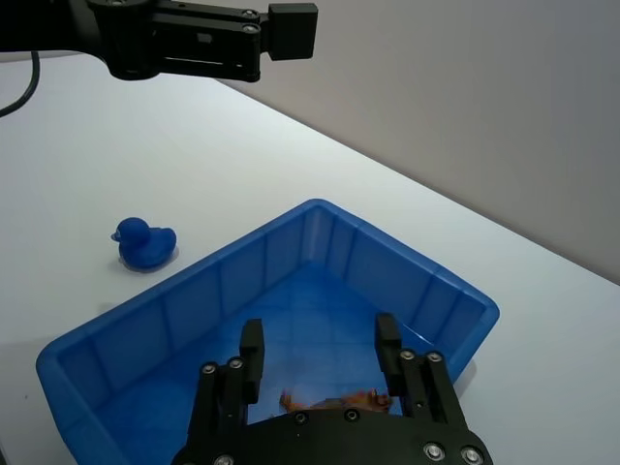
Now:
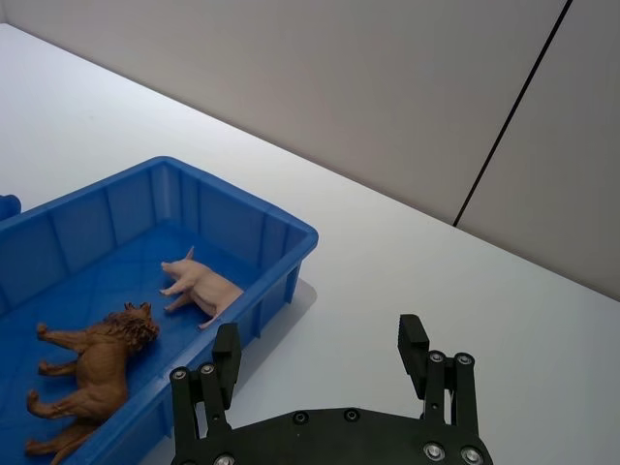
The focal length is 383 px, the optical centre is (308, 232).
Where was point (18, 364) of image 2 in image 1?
[184, 418]
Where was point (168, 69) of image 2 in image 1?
[298, 91]
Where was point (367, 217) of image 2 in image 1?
[521, 271]
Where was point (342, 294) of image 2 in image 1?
[506, 370]
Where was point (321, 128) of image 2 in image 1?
[465, 163]
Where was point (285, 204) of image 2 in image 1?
[427, 249]
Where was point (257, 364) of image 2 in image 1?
hidden
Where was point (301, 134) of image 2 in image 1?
[440, 167]
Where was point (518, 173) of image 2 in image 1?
out of view
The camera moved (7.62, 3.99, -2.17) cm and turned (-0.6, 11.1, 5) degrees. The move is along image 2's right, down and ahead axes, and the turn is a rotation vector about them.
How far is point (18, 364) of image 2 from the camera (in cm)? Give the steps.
In image 1: (184, 418)
Lens distortion: small
Without the rotation = (184, 418) rotated by (0.6, -11.1, -5) degrees = (115, 442)
Shift in x = 115 - 18 = 97 px
Pixels from centre = 115 - 308 = -193 px
Depth = (focal length * move right - pixels from centre * move ahead) / shift = (383 * 7.62 - (-193) * (-2.17)) / 97 = (2918.46 - 418.81) / 97 = 2499.65 / 97 = 25.8 cm
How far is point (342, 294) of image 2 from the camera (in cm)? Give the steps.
In image 1: (506, 370)
Lens distortion: small
Without the rotation = (506, 370) rotated by (0.6, -11.1, -5) degrees = (429, 342)
Shift in x = 429 - 342 = 87 px
Pixels from centre = 429 - 308 = 121 px
Depth = (focal length * move right - pixels from centre * move ahead) / shift = (383 * 7.62 - 121 * (-2.17)) / 87 = (2918.46 - (-262.57)) / 87 = 3181.03 / 87 = 36.6 cm
